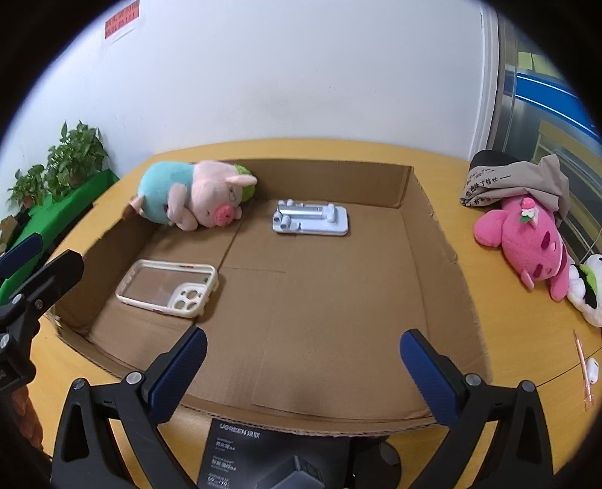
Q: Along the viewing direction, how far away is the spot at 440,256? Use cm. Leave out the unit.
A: 21.3
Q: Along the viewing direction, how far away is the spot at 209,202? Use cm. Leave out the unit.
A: 29.4
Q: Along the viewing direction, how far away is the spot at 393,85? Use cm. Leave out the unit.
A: 55.1
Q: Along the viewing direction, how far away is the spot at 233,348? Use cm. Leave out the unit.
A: 21.0
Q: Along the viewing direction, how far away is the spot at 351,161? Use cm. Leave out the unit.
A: 33.2
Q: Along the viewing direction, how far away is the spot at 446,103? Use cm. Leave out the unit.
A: 54.6
